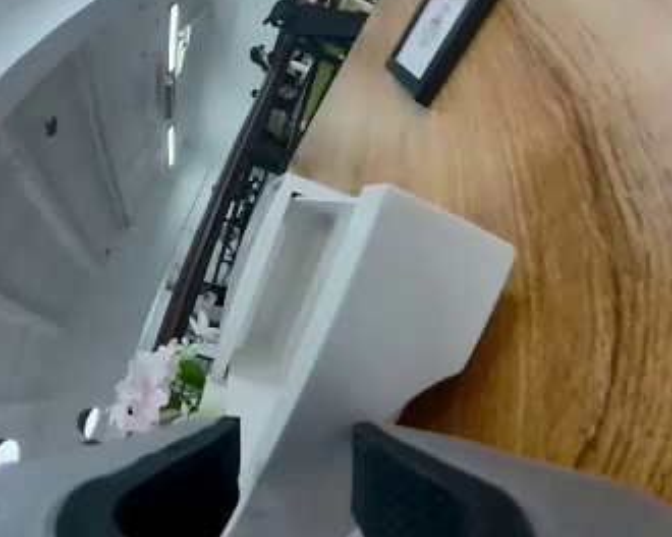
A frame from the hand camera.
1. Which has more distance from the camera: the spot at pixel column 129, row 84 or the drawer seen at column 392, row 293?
the spot at pixel column 129, row 84
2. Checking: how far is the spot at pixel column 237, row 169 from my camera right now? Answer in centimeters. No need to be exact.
120 cm
